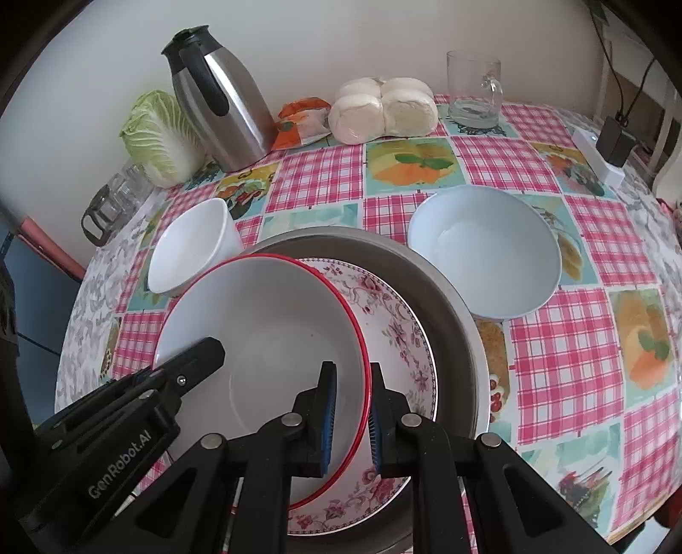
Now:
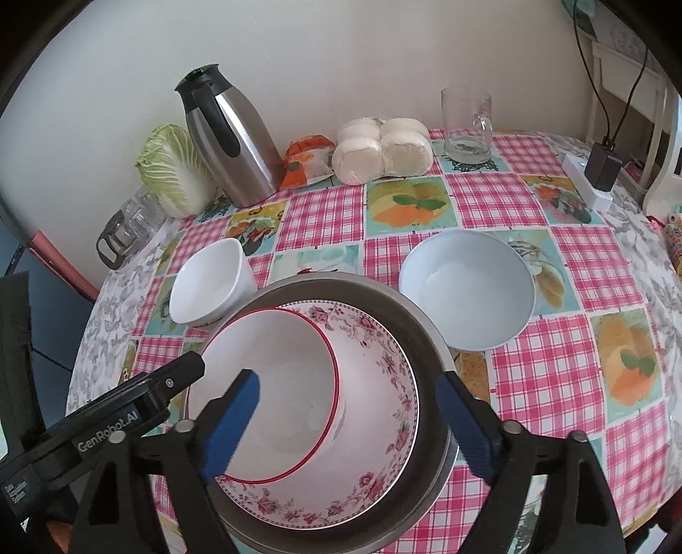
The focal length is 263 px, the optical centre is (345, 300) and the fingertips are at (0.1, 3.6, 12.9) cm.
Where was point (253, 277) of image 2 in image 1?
[240, 241]
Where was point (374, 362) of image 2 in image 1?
[379, 332]
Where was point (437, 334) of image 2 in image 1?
[457, 297]
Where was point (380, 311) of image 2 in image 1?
[387, 272]
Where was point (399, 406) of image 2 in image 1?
[411, 386]
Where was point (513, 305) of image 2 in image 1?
[538, 270]
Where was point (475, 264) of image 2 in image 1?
[493, 223]
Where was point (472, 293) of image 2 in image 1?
[490, 256]
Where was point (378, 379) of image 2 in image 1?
[385, 353]
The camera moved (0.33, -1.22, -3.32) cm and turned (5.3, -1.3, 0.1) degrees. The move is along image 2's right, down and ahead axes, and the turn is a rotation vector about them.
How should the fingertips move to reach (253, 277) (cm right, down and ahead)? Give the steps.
Same point in image 1: (240, 241)
Lens distortion: too large to triangulate
Estimated depth ≈ 28.9 cm
Right of the camera ≈ -10.6 cm
Down from the camera ≈ -2.6 cm
Offset = (right, down, depth) - fingertips = (-10.6, -2.6, 28.9) - (0.1, 3.6, 12.9) = (-10.7, -6.2, 16.0) cm
Would closing now pinch that exact spot? no
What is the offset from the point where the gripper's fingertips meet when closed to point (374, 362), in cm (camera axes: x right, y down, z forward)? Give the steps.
Same point in image 1: (379, 332)
Lens distortion: small
With the camera's turn undone = (379, 332) rotated by (-5.3, 1.3, -0.1) degrees = (386, 357)
Disparity in x = 386 - 374 = 12 px
Pixels from centre = 386 - 345 = 41 px
Depth = (focal length · move right - pixels from centre · move ahead) / disparity = (263 · 0.33 - 41 · (-3.32)) / 12 = (86.79 - (-136.12)) / 12 = 222.91 / 12 = 18.6 cm
Right of the camera = (x - centre x) · depth / focal length = (374 - 345) · 18.6 / 263 = 2.1 cm
Down from the camera = (y - centre y) · depth / focal length = (362 - 300) · 18.6 / 263 = 4.4 cm
Offset = (right, down, depth) - fingertips = (2.1, 4.4, 18.6) - (0.1, 3.6, 12.9) = (2.0, 0.8, 5.7) cm
Would closing now pinch that exact spot? no
